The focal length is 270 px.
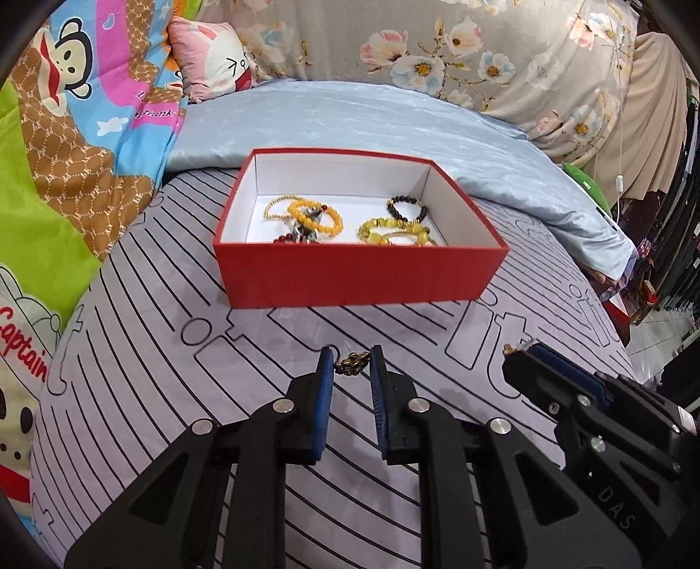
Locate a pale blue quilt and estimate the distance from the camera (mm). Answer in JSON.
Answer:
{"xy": [372, 118], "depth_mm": 545}

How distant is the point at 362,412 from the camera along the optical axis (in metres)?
0.16

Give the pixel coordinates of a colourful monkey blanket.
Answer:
[66, 153]

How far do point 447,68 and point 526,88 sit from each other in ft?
1.21

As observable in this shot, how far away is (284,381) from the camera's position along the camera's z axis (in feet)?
0.55

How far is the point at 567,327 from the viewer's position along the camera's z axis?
0.23m

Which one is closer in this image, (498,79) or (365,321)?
(365,321)

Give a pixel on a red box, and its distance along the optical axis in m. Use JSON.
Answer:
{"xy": [359, 276], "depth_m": 0.191}

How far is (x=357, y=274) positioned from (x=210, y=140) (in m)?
0.37

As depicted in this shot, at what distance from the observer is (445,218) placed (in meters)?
0.30

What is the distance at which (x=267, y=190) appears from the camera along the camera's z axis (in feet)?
1.02

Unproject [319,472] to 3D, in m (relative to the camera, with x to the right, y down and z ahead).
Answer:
(-0.018, 0.111, 0.130)

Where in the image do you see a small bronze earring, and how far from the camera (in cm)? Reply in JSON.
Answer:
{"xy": [350, 364], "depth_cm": 13.0}

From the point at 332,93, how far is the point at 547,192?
0.71 metres

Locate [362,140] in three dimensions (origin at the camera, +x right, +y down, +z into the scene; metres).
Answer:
(0.022, -0.244, 0.413)

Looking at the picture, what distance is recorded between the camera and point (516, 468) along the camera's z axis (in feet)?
0.15

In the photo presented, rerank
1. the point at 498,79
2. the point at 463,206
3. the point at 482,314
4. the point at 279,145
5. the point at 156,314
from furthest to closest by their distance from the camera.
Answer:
the point at 498,79
the point at 279,145
the point at 463,206
the point at 482,314
the point at 156,314

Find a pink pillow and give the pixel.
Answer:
[215, 57]

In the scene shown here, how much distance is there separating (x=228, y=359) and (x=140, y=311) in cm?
9.7

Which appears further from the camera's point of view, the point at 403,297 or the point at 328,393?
the point at 403,297

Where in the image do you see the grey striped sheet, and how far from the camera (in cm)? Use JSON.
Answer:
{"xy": [131, 350], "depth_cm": 15.3}

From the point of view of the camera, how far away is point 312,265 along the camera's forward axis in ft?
0.58

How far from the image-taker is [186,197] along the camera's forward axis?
29.5 centimetres
